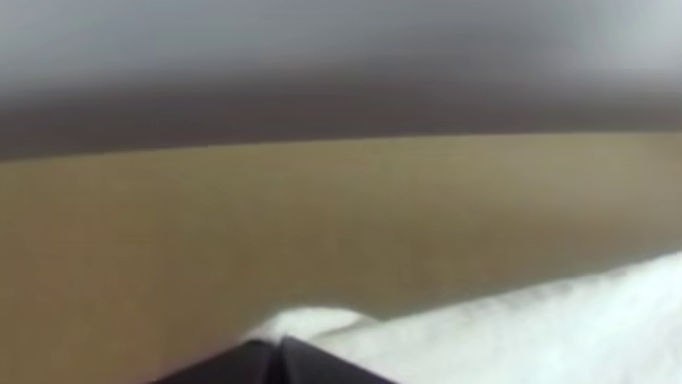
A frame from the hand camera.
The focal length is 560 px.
<question>Depth comparison between point [399, 104] and point [565, 8]: which is farther? Return JSON.</question>
<answer>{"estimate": "point [399, 104]"}</answer>
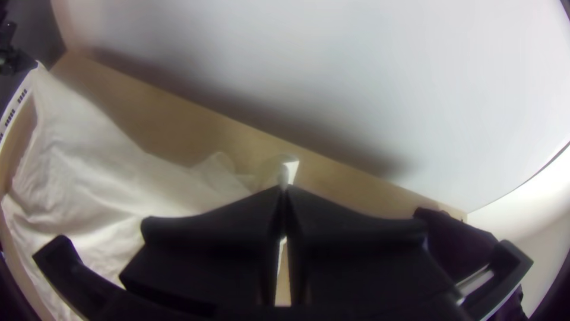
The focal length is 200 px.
<question>Depth comparison between point [405, 46] and point [343, 66]: which is farther? Return JSON.</question>
<answer>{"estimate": "point [343, 66]"}</answer>
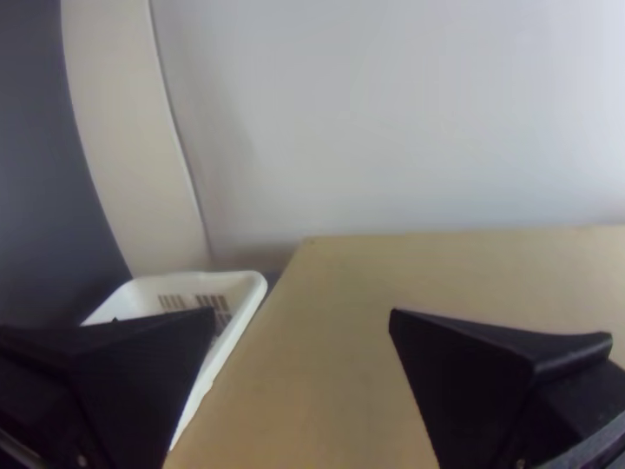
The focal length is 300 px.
<question>Depth comparison between point [138, 314] and point [372, 61]: which is farther? Return JSON.</question>
<answer>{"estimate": "point [138, 314]"}</answer>
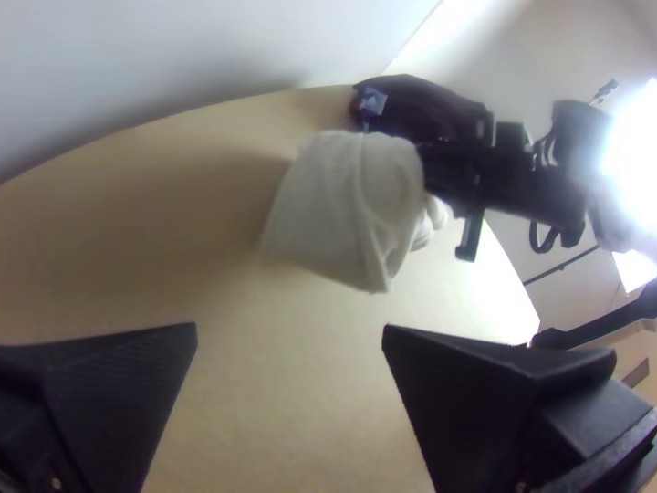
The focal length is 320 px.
<question>Depth comparison between point [500, 95] and point [482, 194]: which is farther? Return JSON.</question>
<answer>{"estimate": "point [500, 95]"}</answer>
